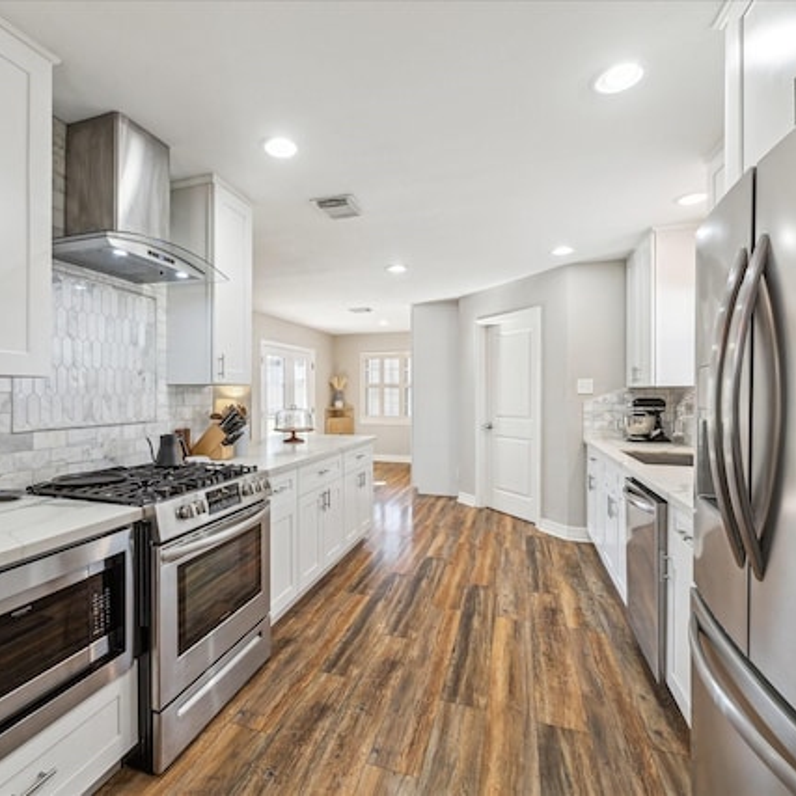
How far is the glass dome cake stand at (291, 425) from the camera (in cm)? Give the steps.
Opposite edges: (274, 425), (314, 425)
True size ≈ 31.1 cm
Size in pixels = 314 − 274 = 40 px
Focal length ≈ 500 px
Distance = focal length × true size / size in pixels = 500 × 31.1 / 40 = 388.8 cm
